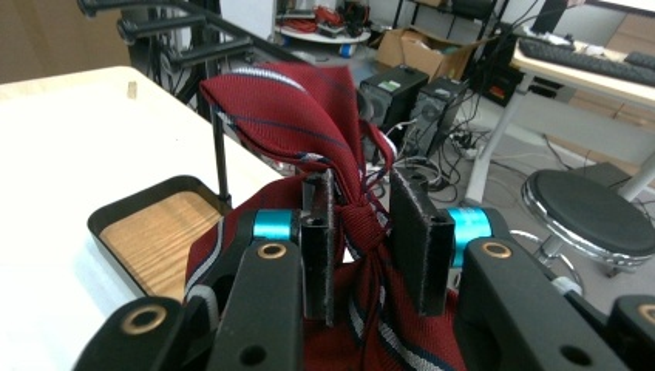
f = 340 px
Q: How far away from the viewer does the black tray at pixel x=150, y=232 sit?
A: 29.3 cm
Q: How much greater is the camera distance to the spot at x=490, y=74 than to the spot at x=73, y=110?
A: 210.7 cm
Q: Say how far the black tray at pixel x=150, y=232 is from the spot at x=78, y=328.
A: 8.6 cm
